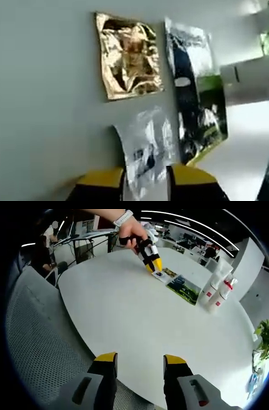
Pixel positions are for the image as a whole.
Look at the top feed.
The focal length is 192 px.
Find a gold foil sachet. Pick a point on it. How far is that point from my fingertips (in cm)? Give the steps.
Where the fingertips would meet: at (145, 153), depth ≈ 12.4 cm
Gold foil sachet: at (126, 54), depth ≈ 14.0 cm
Forward = object depth − fingertip depth = 14.0 − 12.4 = 1.6 cm
Right of the fingertips ≈ -1.4 cm
Down from the fingertips ≈ -6.9 cm
Total distance = √(forward² + right² + down²) = √(1.6² + (-1.4)² + (-6.9)²) = 7.2 cm
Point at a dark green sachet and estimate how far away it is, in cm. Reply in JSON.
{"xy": [195, 99], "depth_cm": 20.0}
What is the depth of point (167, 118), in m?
0.167
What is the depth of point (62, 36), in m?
0.106
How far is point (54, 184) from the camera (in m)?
0.086
